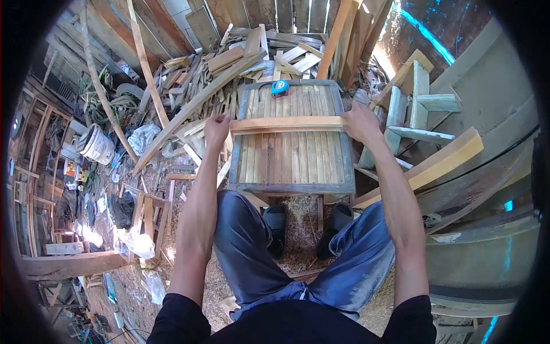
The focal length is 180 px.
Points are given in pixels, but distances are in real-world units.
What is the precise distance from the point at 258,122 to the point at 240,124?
4.9cm

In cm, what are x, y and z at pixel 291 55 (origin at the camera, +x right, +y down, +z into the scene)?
(8.0, -69.2, 82.2)

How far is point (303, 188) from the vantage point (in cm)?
43.8

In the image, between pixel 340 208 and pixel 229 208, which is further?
pixel 340 208

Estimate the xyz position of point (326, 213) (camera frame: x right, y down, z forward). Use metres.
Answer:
(0.215, 0.160, 0.748)

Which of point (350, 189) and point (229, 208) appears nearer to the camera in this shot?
point (229, 208)

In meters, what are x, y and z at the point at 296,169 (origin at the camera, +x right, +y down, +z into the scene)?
(0.050, -0.022, 0.468)

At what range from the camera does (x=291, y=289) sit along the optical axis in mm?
392

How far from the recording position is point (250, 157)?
0.50m

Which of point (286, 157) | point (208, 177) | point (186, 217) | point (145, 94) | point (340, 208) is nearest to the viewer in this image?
point (186, 217)

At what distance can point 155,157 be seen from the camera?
0.97m

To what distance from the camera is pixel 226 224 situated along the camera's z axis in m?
0.34

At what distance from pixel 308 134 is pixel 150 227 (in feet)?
2.90

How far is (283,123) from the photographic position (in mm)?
467

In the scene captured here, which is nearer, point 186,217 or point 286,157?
point 186,217

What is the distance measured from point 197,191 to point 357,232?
1.235 feet

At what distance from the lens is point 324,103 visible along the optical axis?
1.721ft

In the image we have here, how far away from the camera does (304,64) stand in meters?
0.81

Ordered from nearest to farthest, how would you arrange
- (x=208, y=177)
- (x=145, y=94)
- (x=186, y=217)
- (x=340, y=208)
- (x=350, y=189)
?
1. (x=186, y=217)
2. (x=208, y=177)
3. (x=350, y=189)
4. (x=340, y=208)
5. (x=145, y=94)

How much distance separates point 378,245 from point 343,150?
10.56 inches

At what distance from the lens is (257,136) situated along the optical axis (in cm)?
51.0

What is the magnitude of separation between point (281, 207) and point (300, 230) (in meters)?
0.14

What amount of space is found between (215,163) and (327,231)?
1.801ft
